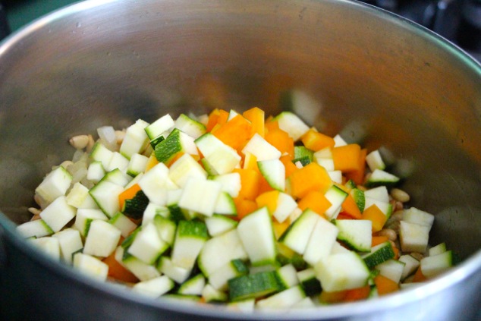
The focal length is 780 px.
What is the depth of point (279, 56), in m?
0.400
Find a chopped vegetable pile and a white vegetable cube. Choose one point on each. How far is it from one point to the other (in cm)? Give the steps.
Chopped vegetable pile: pixel (233, 213), depth ≈ 32.0 cm
White vegetable cube: pixel (258, 237), depth ≈ 30.7 cm
Offset across the image ≈ 1.3 cm
Depth offset = 32.0 − 30.7 = 1.3 cm
Distance = √(offset across the image² + depth offset²) = √(1.3² + 1.3²) = 1.8 cm
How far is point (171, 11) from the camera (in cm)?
38.5
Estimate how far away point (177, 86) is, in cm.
41.0
